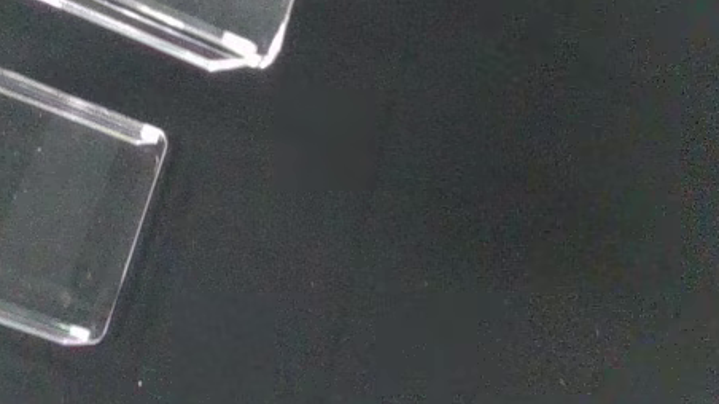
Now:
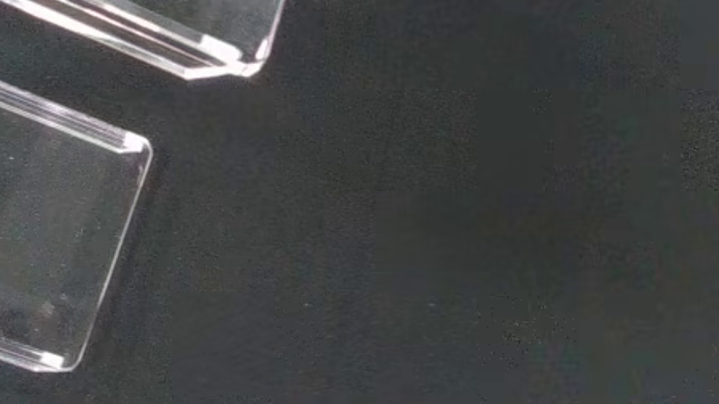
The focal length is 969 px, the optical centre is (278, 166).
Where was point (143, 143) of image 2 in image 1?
[159, 135]
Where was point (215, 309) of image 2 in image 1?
[228, 288]
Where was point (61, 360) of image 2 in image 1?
[87, 333]
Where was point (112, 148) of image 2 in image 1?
[130, 140]
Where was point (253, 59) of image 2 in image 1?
[268, 52]
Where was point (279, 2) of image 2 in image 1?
[289, 2]
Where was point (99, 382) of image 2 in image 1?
[122, 354]
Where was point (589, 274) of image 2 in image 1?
[577, 258]
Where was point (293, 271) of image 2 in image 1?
[300, 254]
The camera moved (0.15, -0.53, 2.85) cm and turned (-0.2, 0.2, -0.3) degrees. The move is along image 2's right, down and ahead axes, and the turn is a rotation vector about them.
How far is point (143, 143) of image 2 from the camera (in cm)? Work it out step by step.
Match in image 1: (159, 135)
Lens distortion: small
Without the rotation = (159, 135) rotated by (0.2, -0.2, 0.3) degrees = (156, 131)
Disparity in x = 156 − 143 = 13 px
Pixels from centre = 156 − 278 = -122 px
Depth = (focal length × move right − pixels from centre × move ahead) ÷ disparity = (969 × 0.15 − (-122) × 2.85) ÷ 13 = (145.35 − (-347.7)) ÷ 13 = 493.05 ÷ 13 = 37.9 cm
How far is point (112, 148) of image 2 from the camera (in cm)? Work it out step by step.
Match in image 1: (130, 140)
Lens distortion: small
Without the rotation = (130, 140) rotated by (0.2, -0.2, 0.3) degrees = (127, 136)
Disparity in x = 127 − 112 = 15 px
Pixels from centre = 127 − 278 = -151 px
Depth = (focal length × move right − pixels from centre × move ahead) ÷ disparity = (969 × 0.15 − (-151) × 2.85) ÷ 15 = (145.35 − (-430.35)) ÷ 15 = 575.7 ÷ 15 = 38.4 cm
